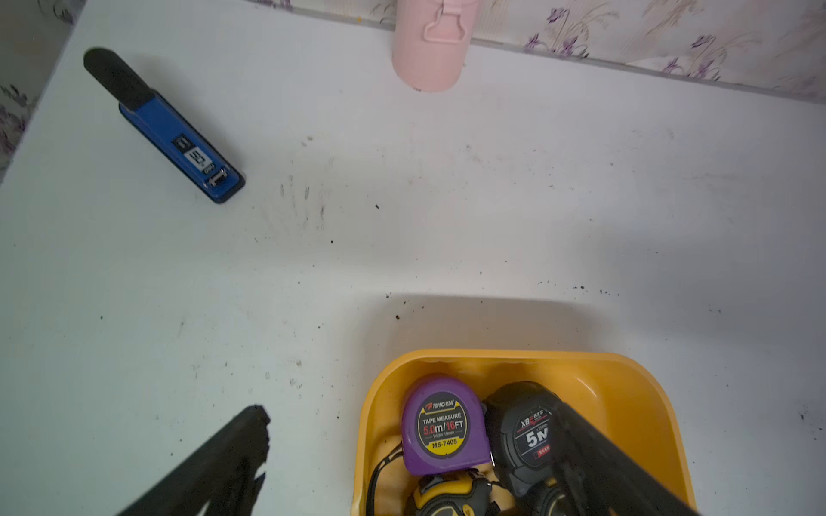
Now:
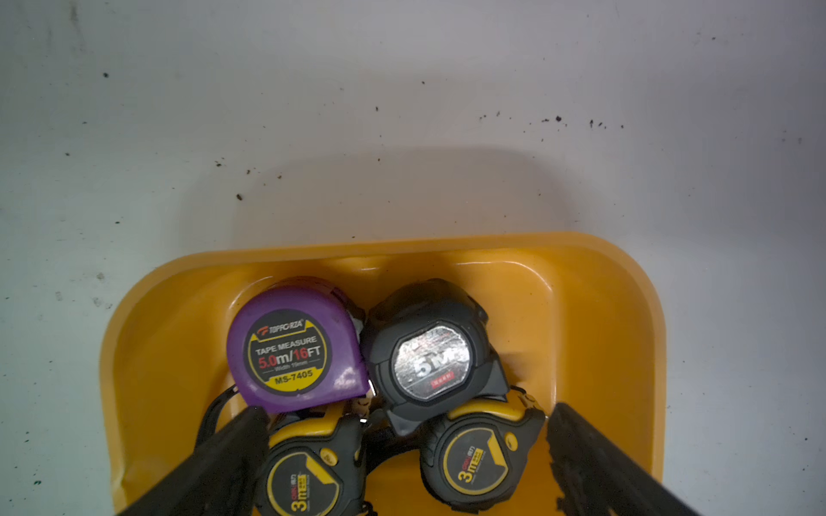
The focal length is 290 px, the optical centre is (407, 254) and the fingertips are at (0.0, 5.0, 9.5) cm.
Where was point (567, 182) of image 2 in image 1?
[593, 324]
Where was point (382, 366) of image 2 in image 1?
[508, 435]
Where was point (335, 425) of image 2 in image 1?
[471, 485]
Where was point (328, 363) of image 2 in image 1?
[467, 434]
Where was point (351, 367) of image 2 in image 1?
[480, 439]
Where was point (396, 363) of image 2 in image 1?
[515, 434]
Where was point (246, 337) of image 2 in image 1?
[418, 410]
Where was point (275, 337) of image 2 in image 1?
[435, 411]
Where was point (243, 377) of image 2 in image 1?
[413, 441]
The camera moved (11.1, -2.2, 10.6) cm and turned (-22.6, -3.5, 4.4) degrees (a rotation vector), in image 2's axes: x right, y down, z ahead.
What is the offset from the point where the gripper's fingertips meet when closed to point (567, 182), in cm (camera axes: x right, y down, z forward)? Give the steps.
In image 1: (593, 324)
Lens distortion: small
With the camera's turn undone = (593, 324) rotated by (22.6, 3.5, -4.4) degrees = (618, 193)
Disparity in x = 618 - 567 = 51 px
Pixels from centre = 618 - 407 = 211 px
Depth = (focal length · move right - pixels from centre · move ahead) / disparity = (290 · 11.1 - 211 · 10.6) / 51 = (3219 - 2236.6) / 51 = 982.4 / 51 = 19.3 cm
Right of the camera ≈ 10.7 cm
Down from the camera ≈ -4.5 cm
From the fingertips = (right, down, depth) - fingertips = (10.7, -4.5, 19.3) - (0.0, 5.0, 9.5) = (10.7, -9.5, 9.8) cm
Between the fingers? no
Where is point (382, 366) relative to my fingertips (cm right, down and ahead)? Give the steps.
In image 1: (508, 435)
Lens distortion: small
With the camera's turn undone = (508, 435) rotated by (22.6, 3.5, -4.4) degrees = (521, 297)
Disparity in x = 521 - 382 = 139 px
Pixels from centre = 521 - 407 = 114 px
Depth = (focal length · move right - pixels from centre · move ahead) / disparity = (290 · 11.1 - 114 · 10.6) / 139 = (3219 - 1208.4) / 139 = 2010.6 / 139 = 14.5 cm
Right of the camera ≈ -1.3 cm
Down from the camera ≈ 5.2 cm
From the fingertips = (right, down, depth) - fingertips = (-1.3, 5.2, 14.5) - (0.0, 5.0, 9.5) = (-1.3, 0.2, 5.0) cm
Between the fingers? no
